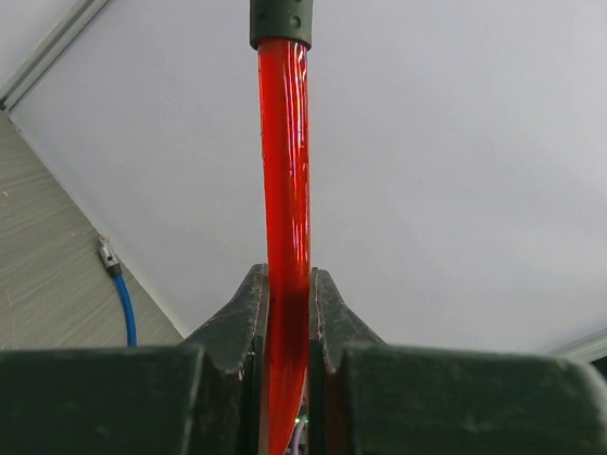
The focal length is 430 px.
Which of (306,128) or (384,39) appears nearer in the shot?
(306,128)

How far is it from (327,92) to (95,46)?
441mm

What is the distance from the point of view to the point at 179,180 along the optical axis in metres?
0.834

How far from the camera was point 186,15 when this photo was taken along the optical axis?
2.381 feet

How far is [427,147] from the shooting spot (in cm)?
73.8

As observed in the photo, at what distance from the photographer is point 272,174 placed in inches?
4.50

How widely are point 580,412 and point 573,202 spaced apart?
2.704 ft

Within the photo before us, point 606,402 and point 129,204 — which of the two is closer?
point 606,402

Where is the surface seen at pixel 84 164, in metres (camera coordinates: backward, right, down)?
(-0.855, -0.450, -0.129)

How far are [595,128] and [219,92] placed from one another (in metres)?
0.629

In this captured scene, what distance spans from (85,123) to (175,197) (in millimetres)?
228

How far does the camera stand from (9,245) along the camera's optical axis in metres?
0.666

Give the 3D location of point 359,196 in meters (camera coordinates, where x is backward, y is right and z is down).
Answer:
(-0.786, 0.103, -0.058)

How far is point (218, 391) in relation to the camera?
45 mm

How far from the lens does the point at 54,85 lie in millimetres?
808

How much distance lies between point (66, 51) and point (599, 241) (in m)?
1.024

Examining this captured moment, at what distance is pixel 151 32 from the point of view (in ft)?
2.443

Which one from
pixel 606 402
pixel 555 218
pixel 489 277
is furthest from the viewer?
pixel 489 277

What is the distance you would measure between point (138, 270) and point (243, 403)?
0.891m

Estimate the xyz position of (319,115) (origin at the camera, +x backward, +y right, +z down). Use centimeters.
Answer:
(-74.8, 2.8, -19.7)

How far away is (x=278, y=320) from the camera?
121 mm

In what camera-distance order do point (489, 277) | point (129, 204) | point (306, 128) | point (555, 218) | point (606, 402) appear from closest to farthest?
point (606, 402) < point (306, 128) < point (555, 218) < point (489, 277) < point (129, 204)

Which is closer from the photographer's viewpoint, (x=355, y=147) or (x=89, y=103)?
(x=355, y=147)
